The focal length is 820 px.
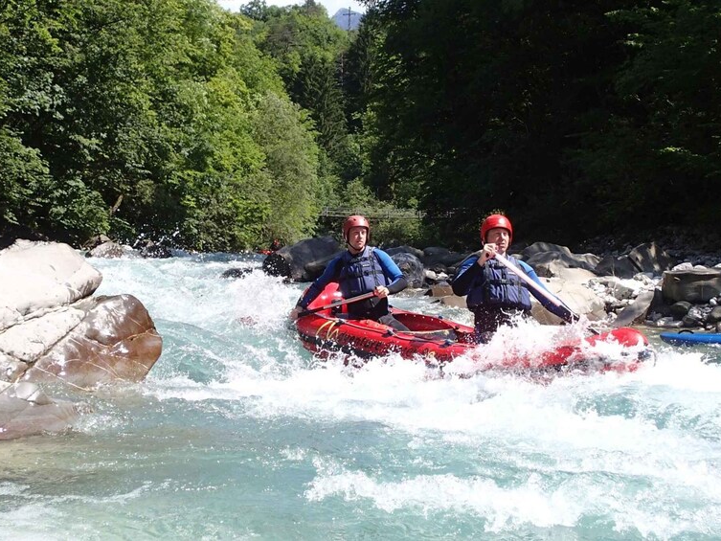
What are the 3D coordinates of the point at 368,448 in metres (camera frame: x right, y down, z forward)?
(0.04, 1.00, 4.64)

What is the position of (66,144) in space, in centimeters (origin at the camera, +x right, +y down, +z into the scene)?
(-646, -278, 1830)

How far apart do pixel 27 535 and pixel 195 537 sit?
0.67 meters

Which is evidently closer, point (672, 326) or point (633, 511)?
point (633, 511)

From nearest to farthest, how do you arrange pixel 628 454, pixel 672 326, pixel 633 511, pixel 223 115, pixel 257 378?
1. pixel 633 511
2. pixel 628 454
3. pixel 257 378
4. pixel 672 326
5. pixel 223 115

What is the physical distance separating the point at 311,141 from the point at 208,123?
19119 mm

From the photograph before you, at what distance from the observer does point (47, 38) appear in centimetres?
1647

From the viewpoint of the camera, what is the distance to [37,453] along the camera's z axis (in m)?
4.49

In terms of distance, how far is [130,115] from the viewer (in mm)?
19207

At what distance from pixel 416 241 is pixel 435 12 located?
857 cm

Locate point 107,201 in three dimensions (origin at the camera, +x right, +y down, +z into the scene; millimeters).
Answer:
(-6536, -1784, 21493)

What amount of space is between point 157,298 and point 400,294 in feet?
12.9

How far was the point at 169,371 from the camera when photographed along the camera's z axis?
6.88 m

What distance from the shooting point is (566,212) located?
17.7 metres

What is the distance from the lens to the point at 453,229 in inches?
839

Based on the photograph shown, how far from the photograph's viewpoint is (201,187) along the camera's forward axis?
2358 cm

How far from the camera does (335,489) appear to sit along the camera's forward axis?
399 centimetres

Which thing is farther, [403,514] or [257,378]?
[257,378]

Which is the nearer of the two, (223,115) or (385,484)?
(385,484)

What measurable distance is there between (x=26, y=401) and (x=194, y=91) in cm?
1759

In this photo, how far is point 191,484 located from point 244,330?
16.7 feet

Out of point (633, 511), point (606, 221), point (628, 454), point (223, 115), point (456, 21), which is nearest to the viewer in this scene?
point (633, 511)

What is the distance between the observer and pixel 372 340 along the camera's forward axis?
22.6ft
